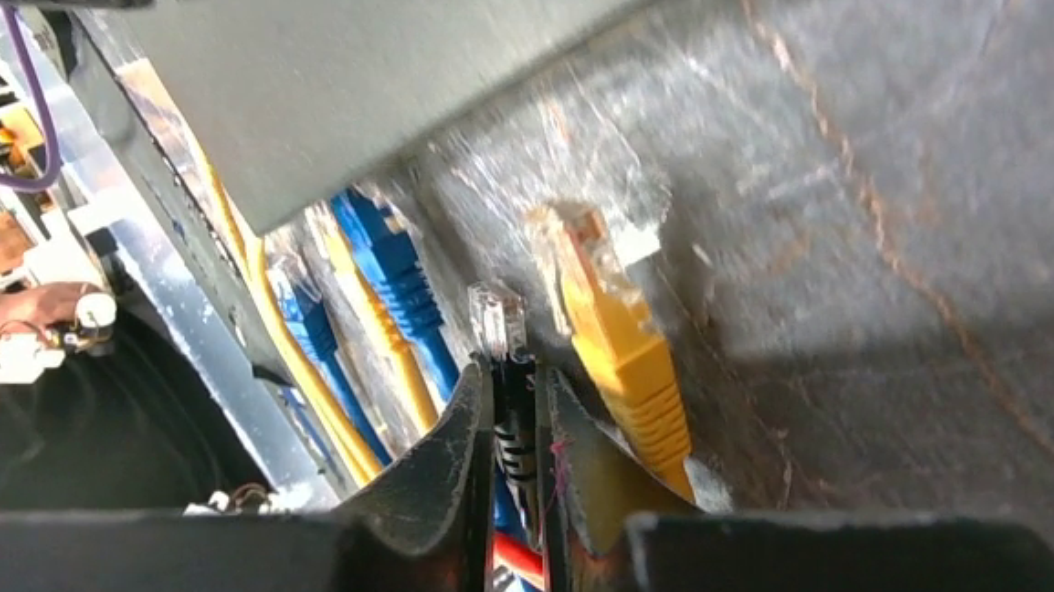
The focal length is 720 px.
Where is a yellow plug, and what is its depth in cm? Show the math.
Position in the image: (621, 349)
Endpoints: (587, 370), (658, 332)
Size in the image = sqrt((658 - 587)^2 + (370 - 332)^2) = 81 px
Real size: about 1.2 cm
Distance from the camera = focal length * real size / size in the image = 720 * 1.2 / 81 = 10.7 cm
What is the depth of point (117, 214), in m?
0.603
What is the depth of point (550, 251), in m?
0.101
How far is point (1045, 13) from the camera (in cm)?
5.4
